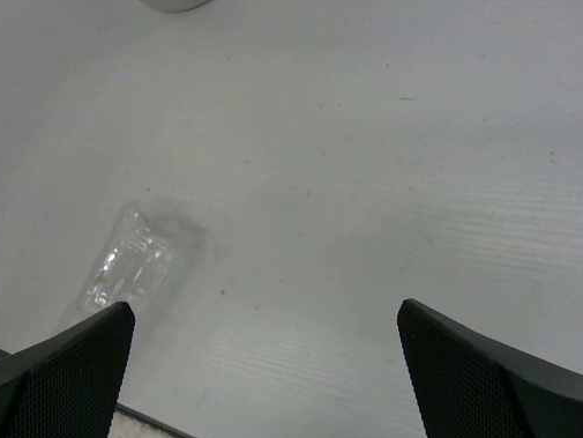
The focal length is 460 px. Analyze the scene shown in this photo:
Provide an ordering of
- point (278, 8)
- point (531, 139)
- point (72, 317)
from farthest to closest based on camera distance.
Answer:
1. point (72, 317)
2. point (278, 8)
3. point (531, 139)

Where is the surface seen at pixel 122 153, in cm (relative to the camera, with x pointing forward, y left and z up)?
(41.9, 15.7, 6.1)

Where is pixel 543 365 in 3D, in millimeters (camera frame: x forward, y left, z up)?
(87, -48, -28)

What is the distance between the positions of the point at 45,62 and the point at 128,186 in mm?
205

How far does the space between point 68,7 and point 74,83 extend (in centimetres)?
9.5

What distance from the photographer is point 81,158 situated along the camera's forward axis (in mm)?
443

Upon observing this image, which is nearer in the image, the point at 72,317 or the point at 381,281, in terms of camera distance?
the point at 381,281

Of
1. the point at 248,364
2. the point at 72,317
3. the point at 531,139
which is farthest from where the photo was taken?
the point at 72,317

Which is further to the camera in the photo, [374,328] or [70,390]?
[374,328]

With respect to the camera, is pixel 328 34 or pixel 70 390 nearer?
pixel 70 390

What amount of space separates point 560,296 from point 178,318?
0.267 m

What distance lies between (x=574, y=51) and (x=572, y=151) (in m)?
0.061

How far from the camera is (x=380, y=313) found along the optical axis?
297 millimetres

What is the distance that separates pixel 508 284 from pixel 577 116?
10.5 centimetres

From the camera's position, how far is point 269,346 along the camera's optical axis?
32.5 centimetres

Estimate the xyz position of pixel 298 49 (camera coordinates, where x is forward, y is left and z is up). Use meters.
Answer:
(0.359, -0.005, 0.131)

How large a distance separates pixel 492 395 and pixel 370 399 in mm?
219

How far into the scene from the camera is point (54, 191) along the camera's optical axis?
1.482 ft

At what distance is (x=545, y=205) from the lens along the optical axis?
0.269 meters

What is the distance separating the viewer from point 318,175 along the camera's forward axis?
13.13 inches

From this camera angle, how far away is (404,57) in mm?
322

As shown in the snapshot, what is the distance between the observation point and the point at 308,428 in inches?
11.88

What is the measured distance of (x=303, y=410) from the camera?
0.306 metres
